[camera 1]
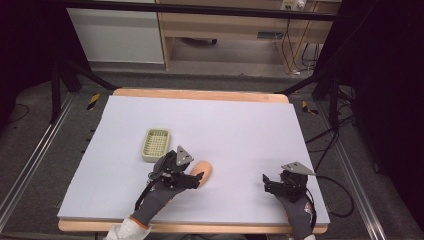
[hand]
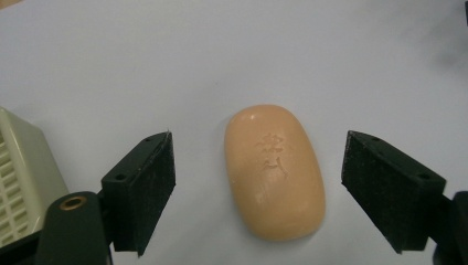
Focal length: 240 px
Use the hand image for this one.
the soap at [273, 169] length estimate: 4 inches
